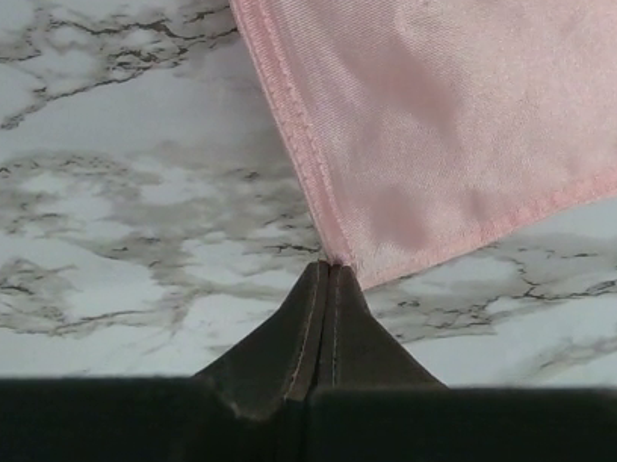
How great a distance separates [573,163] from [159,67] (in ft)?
0.407

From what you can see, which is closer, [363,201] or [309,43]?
[309,43]

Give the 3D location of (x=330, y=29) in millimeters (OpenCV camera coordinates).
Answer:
(5, -49, 143)

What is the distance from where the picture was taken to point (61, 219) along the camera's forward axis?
0.632 feet

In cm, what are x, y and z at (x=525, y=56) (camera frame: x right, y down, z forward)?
(5.7, -4.6, 15.0)

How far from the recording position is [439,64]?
150 mm

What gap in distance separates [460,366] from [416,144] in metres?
0.135

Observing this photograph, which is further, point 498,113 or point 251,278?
point 251,278

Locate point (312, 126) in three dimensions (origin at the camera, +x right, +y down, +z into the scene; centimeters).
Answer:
(0.1, -2.8, 16.0)

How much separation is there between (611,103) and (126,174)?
5.66 inches

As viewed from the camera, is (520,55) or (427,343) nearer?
(520,55)

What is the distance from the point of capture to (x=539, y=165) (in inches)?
6.87

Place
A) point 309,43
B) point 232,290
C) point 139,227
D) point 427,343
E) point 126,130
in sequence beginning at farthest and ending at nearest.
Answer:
point 427,343
point 232,290
point 139,227
point 126,130
point 309,43

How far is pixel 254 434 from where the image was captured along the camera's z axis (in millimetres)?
45

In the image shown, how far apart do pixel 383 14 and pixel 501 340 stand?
16.2 centimetres

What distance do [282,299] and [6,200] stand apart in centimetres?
9.7

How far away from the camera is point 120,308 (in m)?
0.224

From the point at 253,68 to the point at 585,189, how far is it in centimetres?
11.1

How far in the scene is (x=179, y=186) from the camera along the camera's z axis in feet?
0.605

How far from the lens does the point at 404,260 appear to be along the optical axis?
193 mm

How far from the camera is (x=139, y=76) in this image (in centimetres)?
15.7

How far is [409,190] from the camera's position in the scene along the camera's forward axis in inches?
6.92

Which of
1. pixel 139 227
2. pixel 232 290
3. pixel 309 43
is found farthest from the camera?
pixel 232 290
